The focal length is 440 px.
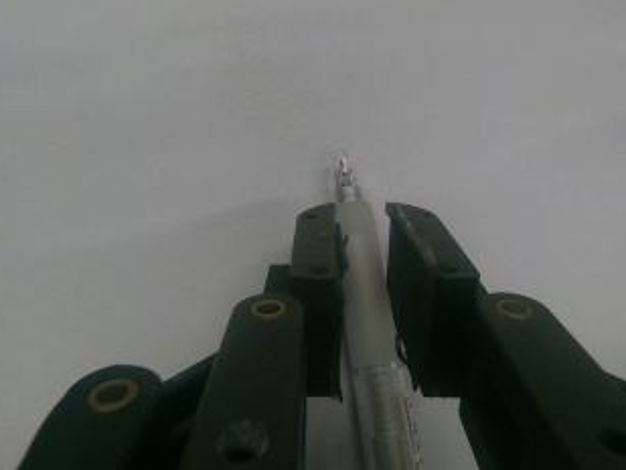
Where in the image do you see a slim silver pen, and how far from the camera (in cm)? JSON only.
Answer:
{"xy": [359, 286], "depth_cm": 9.5}

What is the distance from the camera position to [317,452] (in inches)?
3.81

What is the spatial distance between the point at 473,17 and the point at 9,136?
145mm

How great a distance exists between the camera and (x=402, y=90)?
0.13 meters

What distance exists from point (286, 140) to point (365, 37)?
4.5 centimetres

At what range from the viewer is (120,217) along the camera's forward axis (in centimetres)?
11.5

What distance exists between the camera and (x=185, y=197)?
118 millimetres

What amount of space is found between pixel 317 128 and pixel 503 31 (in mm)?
71

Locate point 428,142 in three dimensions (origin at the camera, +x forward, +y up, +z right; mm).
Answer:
(126, 27, 33)

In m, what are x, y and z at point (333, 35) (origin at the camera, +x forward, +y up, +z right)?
(0.137, 0.063, 0.006)

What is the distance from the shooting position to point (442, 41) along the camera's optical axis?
0.14 metres

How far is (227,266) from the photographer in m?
0.11

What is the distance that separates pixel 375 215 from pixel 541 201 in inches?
2.17

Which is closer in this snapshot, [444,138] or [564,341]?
[564,341]

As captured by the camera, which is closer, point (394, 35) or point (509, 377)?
point (509, 377)

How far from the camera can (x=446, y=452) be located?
3.55 inches

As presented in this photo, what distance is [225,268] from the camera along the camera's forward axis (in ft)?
0.37

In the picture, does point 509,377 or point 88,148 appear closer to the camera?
point 509,377
